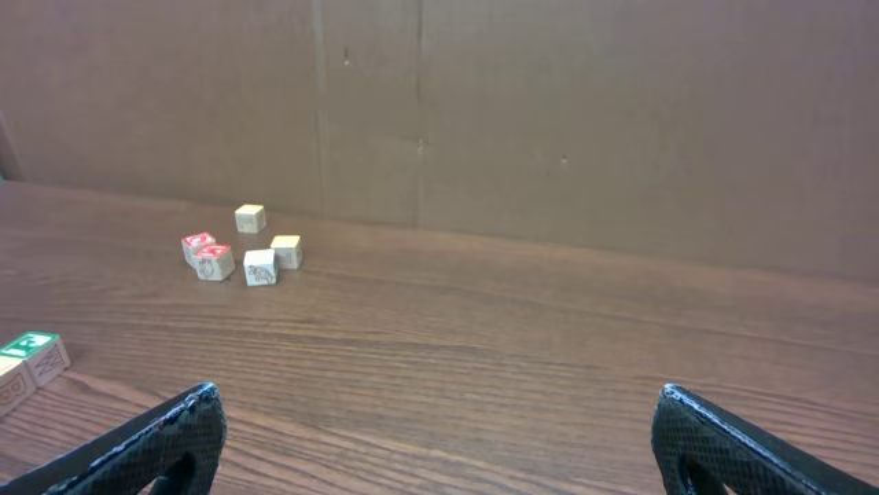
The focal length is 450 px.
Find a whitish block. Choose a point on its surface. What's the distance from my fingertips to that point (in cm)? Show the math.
Where the fingertips would meet: pixel (434, 409), depth ≈ 9.5 cm
Whitish block: pixel (261, 270), depth ≈ 48.4 cm
Ahead = object depth - fingertip depth = 48.4 - 9.5 = 38.9 cm
Right of the fingertips ≈ -18.9 cm
Down from the fingertips ≈ -0.8 cm
Distance = √(ahead² + right² + down²) = √(38.9² + (-18.9)² + (-0.8)²) = 43.3 cm
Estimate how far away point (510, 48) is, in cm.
53.4
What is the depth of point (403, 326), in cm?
43.4
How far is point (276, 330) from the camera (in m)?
0.42
